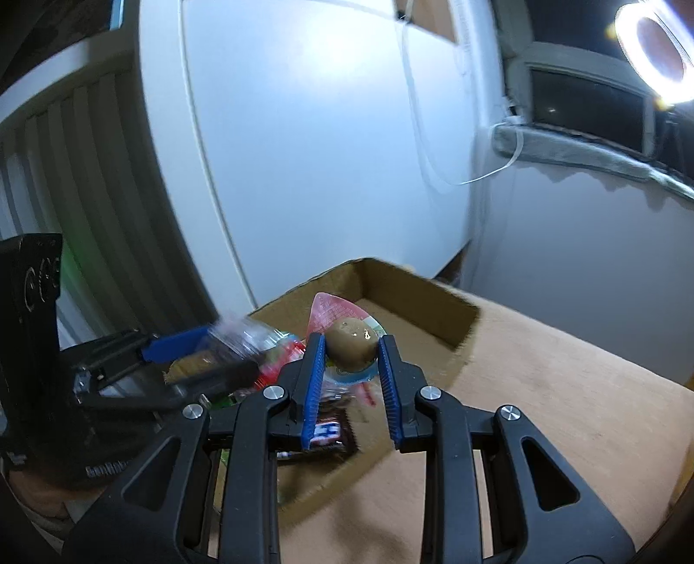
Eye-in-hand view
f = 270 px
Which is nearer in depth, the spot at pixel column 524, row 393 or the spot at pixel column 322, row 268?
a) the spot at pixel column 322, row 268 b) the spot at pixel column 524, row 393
b
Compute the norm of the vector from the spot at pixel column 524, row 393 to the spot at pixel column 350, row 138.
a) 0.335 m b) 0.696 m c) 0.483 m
a
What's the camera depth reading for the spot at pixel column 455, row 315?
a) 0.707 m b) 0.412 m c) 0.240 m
c
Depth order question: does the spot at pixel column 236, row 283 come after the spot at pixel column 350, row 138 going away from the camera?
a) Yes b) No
b
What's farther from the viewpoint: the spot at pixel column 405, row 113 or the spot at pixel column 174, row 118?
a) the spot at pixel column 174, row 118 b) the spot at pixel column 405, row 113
b
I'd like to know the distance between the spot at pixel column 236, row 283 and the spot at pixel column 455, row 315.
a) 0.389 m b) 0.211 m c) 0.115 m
b
